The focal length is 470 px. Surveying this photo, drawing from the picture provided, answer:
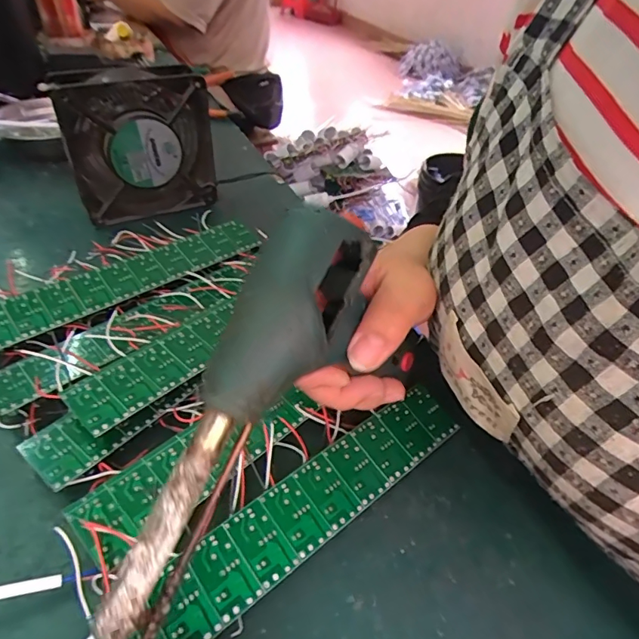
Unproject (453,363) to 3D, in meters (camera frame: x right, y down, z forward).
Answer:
(0.064, 0.021, 0.224)

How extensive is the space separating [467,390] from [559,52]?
0.15 m

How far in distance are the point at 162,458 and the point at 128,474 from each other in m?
0.02

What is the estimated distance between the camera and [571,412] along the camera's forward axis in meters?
0.17

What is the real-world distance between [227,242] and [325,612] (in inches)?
10.62

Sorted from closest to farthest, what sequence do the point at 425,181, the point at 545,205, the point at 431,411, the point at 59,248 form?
the point at 545,205, the point at 431,411, the point at 59,248, the point at 425,181

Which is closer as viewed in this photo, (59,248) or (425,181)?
(59,248)

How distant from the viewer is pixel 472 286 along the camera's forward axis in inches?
8.50

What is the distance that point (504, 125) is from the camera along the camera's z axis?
22.3 centimetres

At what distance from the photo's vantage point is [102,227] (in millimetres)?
429

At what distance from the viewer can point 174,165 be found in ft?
1.41

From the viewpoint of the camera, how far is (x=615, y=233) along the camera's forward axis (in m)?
0.17

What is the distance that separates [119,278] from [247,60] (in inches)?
44.75

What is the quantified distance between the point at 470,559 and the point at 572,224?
0.16 metres

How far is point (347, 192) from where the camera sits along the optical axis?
2.985 feet

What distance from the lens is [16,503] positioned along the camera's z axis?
0.23m

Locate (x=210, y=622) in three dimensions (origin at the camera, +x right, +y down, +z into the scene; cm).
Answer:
(-4.4, 12.3, 19.0)

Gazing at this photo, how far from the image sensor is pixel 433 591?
216 millimetres

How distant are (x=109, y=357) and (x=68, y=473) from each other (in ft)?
0.24

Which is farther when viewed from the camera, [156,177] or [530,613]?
[156,177]

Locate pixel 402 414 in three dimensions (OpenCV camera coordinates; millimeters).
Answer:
(48, 55, 273)

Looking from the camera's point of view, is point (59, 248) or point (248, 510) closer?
point (248, 510)

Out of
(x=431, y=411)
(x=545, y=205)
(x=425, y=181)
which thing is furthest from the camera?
(x=425, y=181)
